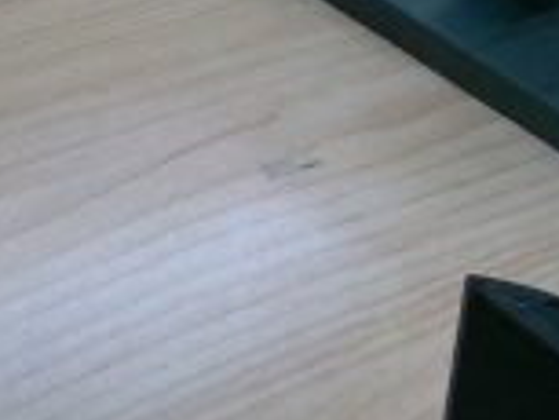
Can you tell how far the point at (235,385) is from the camera?

20.1 cm.

How far is the point at (115,407) from me, looking through this camera?

I'd say 18.5 cm.

Find which of the point at (74,308) and the point at (367,118) lies farther from the camera.

Probably the point at (367,118).

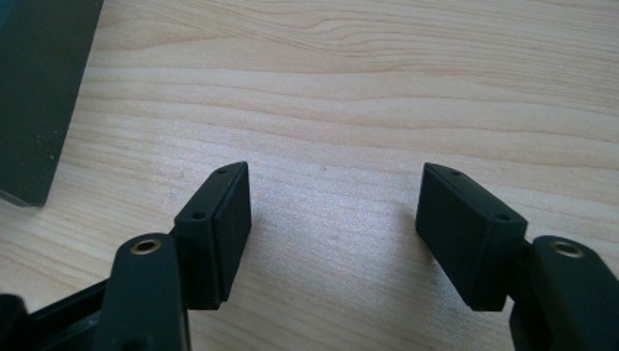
Can you tell how far the point at (448,37) is from the camera?

15.4 cm.

How far is the point at (345,107) from me, looking through this camera?

I'd say 13.1 cm.

Find which of the point at (326,261) and the point at (294,117) lies farther from the camera.

Probably the point at (294,117).

